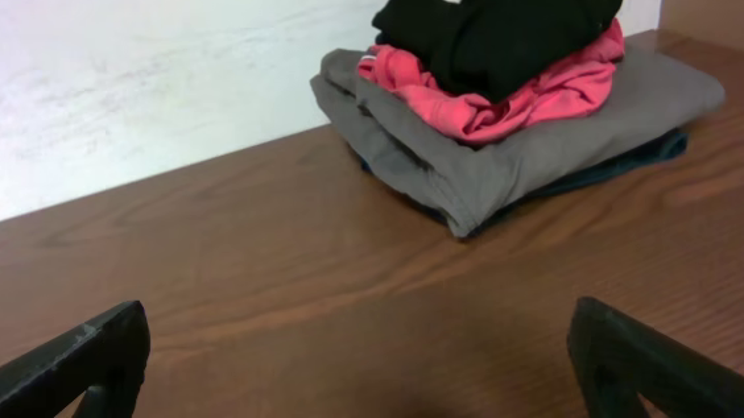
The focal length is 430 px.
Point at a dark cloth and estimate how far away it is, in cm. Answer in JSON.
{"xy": [536, 9], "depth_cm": 32.3}
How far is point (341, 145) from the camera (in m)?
0.560
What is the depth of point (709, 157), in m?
0.370
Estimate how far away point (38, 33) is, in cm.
50.4
